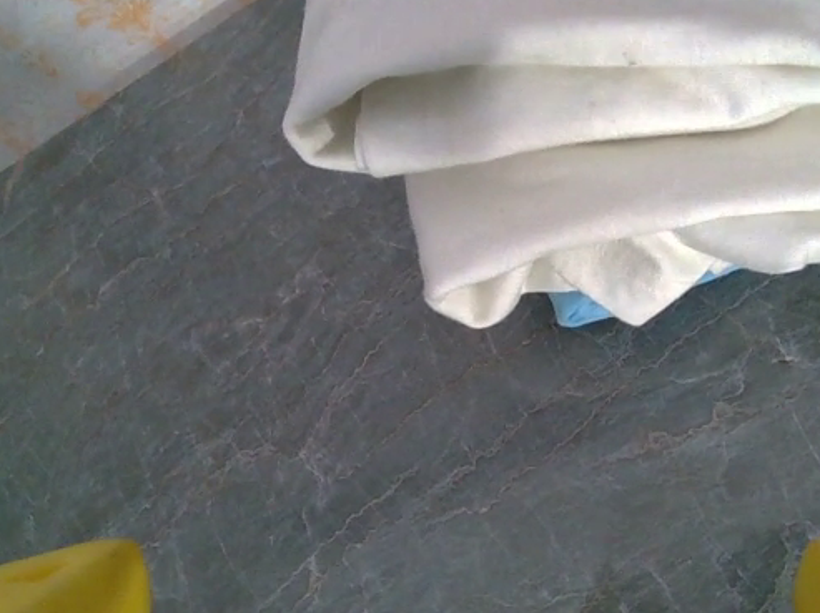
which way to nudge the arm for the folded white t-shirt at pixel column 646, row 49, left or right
right
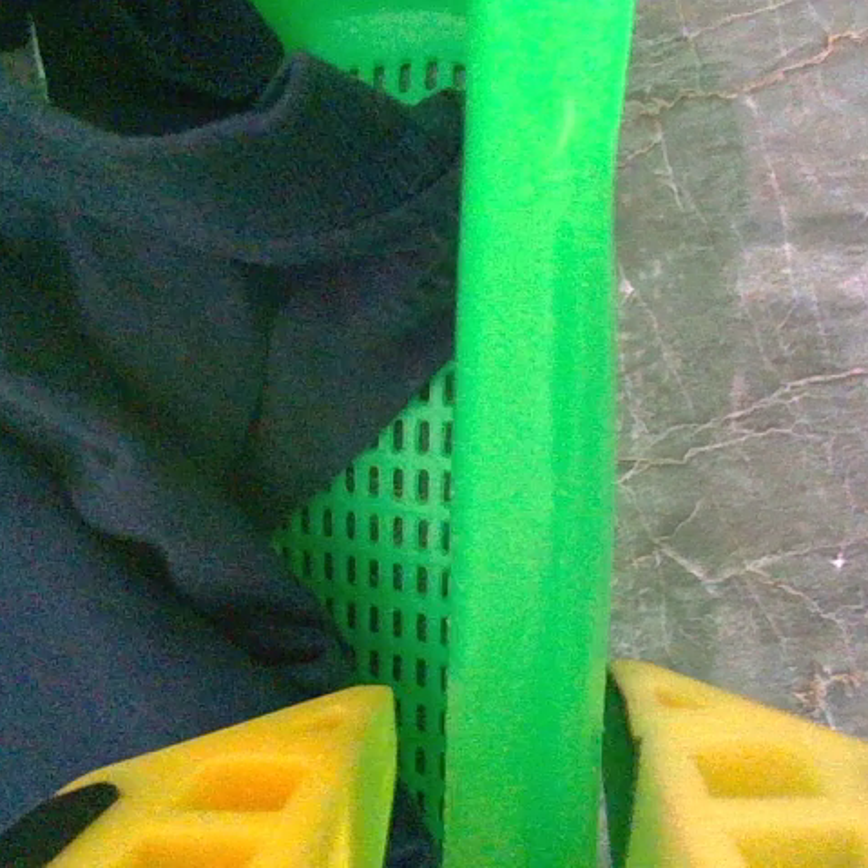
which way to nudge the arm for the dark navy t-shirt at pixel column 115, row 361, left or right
left
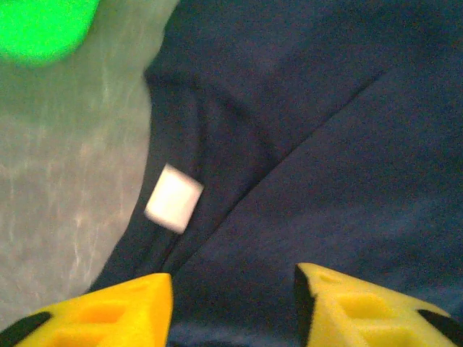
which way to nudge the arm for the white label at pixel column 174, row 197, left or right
left
